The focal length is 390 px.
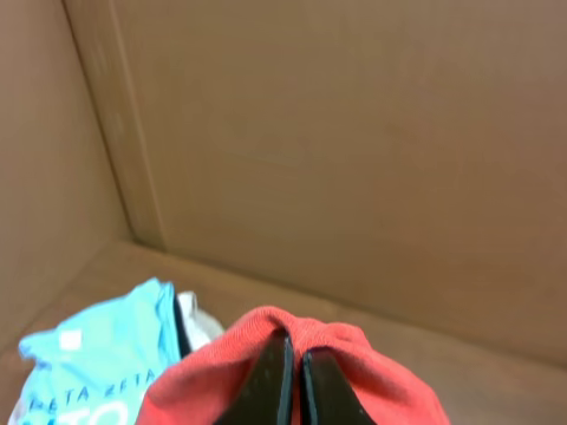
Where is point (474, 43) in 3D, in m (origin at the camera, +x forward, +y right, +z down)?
(0.404, 0.206, -0.183)

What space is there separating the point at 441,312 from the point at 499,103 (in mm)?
400

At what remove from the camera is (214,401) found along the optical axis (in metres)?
0.103

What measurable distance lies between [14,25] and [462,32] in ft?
1.904

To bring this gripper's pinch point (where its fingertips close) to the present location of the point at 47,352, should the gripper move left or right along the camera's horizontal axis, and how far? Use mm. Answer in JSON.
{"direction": "left", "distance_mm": 306}

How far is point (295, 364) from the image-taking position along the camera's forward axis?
81mm

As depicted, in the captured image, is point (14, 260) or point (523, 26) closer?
point (523, 26)

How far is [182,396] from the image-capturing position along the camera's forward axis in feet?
0.339

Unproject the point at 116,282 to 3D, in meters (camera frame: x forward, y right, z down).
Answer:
(0.766, -0.328, 0.138)

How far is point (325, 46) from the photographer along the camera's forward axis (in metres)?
0.462

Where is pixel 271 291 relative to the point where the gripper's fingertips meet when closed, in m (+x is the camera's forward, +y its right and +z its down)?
(0.677, -0.027, 0.124)

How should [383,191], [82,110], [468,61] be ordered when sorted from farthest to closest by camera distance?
[82,110], [383,191], [468,61]

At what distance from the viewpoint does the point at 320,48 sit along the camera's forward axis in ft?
1.530

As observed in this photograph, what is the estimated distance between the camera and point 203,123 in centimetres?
59.9

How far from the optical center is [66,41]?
0.618 meters

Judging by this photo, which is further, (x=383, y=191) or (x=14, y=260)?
(x=14, y=260)

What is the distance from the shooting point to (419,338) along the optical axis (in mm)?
707

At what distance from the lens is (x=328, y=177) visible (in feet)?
1.909

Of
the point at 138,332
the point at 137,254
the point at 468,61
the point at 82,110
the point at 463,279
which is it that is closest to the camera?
the point at 468,61

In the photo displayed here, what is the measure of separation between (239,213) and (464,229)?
37.6 centimetres

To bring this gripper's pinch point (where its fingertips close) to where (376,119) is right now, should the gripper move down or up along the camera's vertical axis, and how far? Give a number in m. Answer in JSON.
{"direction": "up", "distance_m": 0.155}

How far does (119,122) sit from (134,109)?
4.8 centimetres

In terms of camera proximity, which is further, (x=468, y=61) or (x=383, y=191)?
(x=383, y=191)

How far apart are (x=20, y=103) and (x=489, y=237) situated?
717 mm

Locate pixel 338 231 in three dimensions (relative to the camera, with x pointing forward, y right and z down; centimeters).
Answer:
(64.6, 9.3, 3.3)

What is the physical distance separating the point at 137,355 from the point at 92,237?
381mm

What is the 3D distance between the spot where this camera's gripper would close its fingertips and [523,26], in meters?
0.435
